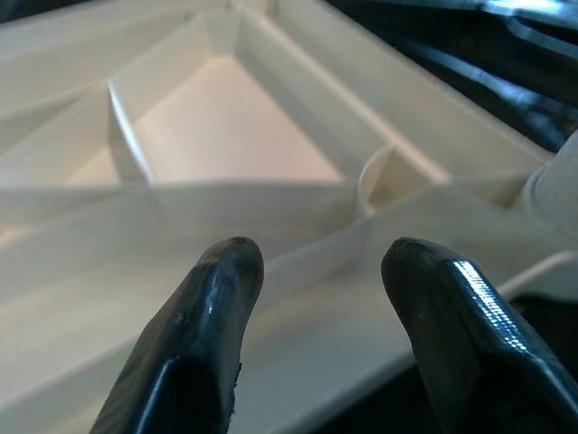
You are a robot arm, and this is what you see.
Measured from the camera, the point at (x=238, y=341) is 7.9 centimeters away.
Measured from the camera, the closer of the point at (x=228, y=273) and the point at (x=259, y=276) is the point at (x=228, y=273).
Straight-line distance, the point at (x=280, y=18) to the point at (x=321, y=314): 19.2 centimeters.
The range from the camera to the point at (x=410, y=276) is 8.5 centimeters.
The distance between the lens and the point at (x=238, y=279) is 8.0 centimeters.
